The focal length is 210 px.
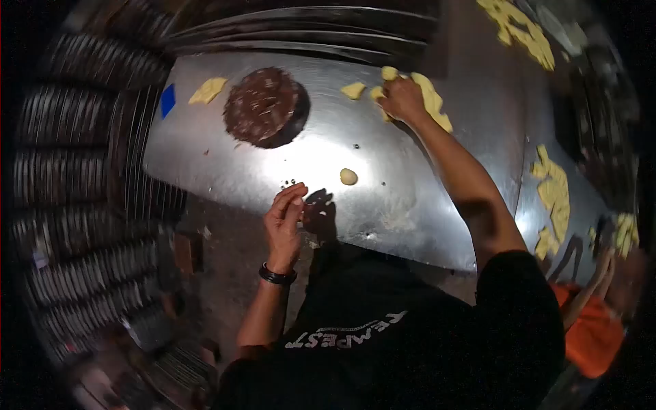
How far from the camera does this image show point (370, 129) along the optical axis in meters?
0.438

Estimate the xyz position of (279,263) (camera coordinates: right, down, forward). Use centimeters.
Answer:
(-7.9, 9.5, 30.4)

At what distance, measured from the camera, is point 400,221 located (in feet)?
1.460

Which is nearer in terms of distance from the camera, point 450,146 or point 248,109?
point 450,146

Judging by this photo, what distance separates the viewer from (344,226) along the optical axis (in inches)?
18.23

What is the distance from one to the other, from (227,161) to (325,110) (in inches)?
10.90

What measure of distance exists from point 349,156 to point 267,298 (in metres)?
0.323

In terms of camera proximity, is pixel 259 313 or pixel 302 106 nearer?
pixel 259 313

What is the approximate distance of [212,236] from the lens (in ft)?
4.334

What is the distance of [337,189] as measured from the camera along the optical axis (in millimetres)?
454

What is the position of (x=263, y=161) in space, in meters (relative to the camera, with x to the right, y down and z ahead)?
(-0.161, -0.093, 0.475)

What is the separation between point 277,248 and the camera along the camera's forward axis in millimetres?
307

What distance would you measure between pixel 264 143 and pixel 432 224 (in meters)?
0.433

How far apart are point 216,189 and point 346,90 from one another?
1.356 ft

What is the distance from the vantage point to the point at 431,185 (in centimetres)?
43.6

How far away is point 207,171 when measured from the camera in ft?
1.640

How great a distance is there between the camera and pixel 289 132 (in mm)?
460

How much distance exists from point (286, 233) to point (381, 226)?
0.749 feet

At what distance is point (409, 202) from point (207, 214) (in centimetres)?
146.0

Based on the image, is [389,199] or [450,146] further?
[389,199]

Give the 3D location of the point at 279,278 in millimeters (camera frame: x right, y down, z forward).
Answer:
(-83, 122, 309)
